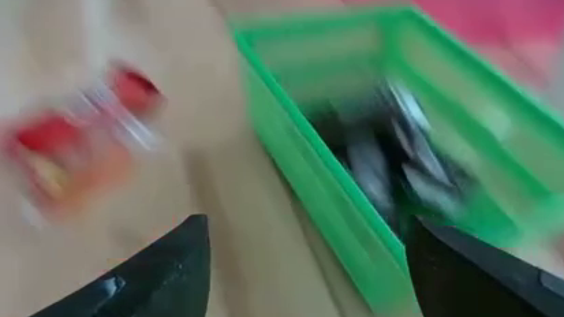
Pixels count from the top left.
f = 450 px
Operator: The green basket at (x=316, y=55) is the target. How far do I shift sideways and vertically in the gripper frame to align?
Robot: 1.0 cm right, 2.5 cm up
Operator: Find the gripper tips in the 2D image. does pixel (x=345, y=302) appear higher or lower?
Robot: Lower
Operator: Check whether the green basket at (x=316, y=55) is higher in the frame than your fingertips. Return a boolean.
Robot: True
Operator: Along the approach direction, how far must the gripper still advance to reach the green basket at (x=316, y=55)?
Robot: About 15.4 cm
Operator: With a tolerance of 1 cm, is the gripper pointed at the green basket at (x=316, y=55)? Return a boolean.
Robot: False
